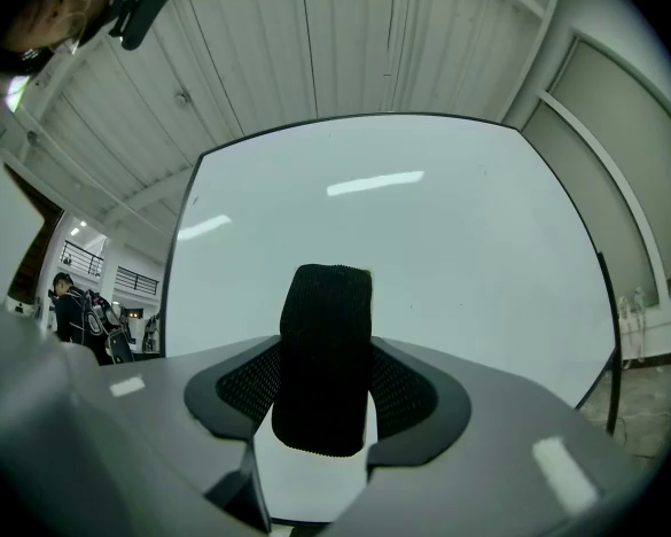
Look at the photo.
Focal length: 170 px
Q1. What's the front-to-back distance from the spot at pixel <178, 344> to the spot at pixel <314, 104>, relative to the camera?
A1. It's 83.6 cm farther away.

Q2. what is distance of the spot at pixel <421, 310> to the camera
A2. Roughly 21.3 cm from the viewpoint.

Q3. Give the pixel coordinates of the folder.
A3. I can't spot any folder.

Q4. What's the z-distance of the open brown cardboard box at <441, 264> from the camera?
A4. I don't see the open brown cardboard box anywhere in the frame.

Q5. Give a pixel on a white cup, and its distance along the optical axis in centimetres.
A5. I can't spot any white cup.

